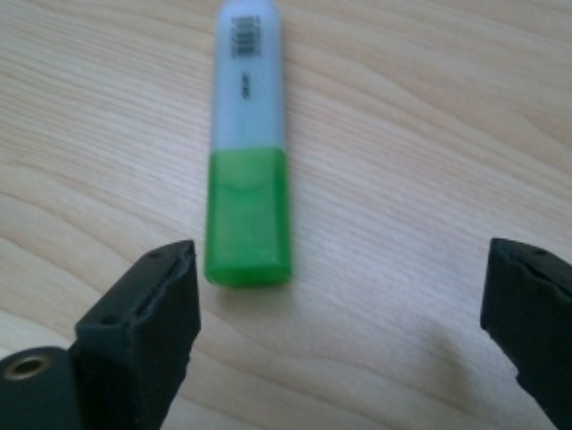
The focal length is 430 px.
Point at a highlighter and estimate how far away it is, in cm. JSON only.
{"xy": [248, 260], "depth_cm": 11.3}
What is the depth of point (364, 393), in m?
0.112
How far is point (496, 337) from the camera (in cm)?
9.2
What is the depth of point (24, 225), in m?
0.138
